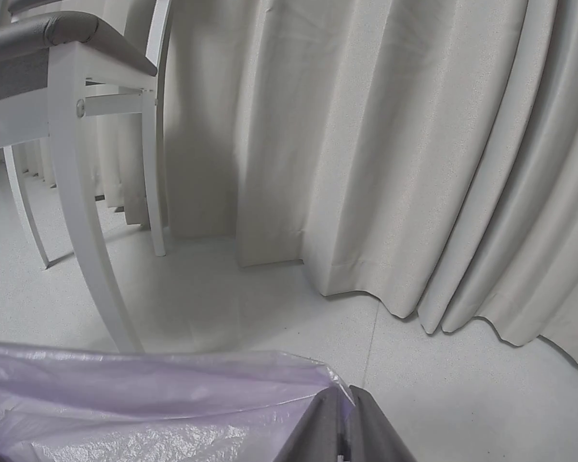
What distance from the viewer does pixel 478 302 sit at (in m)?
0.40

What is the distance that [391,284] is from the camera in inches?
18.51

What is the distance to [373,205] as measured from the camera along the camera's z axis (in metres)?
0.44

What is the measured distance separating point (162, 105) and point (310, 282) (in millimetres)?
528

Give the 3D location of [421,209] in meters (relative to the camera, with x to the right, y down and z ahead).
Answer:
(0.226, -0.043, 0.395)

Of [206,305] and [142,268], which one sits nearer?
[206,305]

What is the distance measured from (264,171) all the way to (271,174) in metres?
0.02

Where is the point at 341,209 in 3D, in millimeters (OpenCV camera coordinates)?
(89, -39, 428)

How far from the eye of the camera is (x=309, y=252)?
1.859 ft

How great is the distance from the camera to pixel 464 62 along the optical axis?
28.7 centimetres

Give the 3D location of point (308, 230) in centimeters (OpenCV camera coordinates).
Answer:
(4.3, -0.2, 56.8)

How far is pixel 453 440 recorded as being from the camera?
0.24 m

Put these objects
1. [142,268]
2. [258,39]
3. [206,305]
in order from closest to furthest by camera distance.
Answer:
[258,39] → [206,305] → [142,268]

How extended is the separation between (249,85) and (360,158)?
24.0 centimetres

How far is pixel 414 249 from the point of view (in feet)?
1.36

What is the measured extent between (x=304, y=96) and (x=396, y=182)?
233mm

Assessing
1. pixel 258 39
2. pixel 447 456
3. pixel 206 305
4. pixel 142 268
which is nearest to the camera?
pixel 447 456

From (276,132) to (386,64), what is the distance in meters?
0.23

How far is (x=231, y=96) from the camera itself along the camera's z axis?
54.1 centimetres

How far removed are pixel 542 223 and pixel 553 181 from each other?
0.09 m

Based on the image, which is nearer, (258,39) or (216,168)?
(258,39)

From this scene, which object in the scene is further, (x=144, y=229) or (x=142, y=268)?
(x=144, y=229)

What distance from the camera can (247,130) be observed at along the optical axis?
0.46 metres
